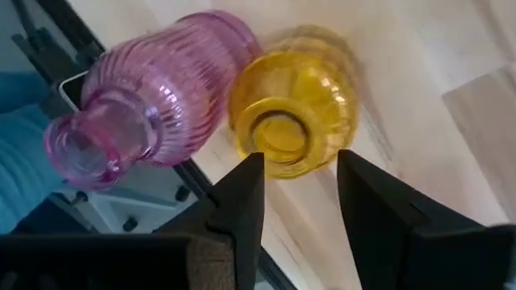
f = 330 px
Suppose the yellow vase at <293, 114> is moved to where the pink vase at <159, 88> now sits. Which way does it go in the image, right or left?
left
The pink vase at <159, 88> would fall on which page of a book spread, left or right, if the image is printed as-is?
left
